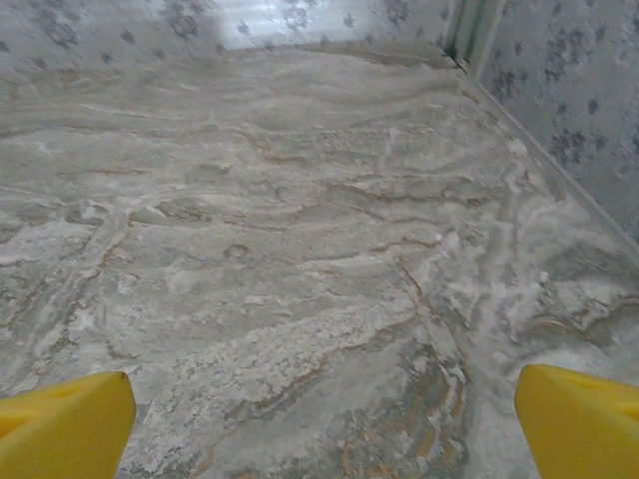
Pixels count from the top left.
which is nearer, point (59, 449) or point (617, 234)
point (59, 449)
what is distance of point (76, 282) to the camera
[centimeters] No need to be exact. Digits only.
22
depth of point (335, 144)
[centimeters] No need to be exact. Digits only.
30
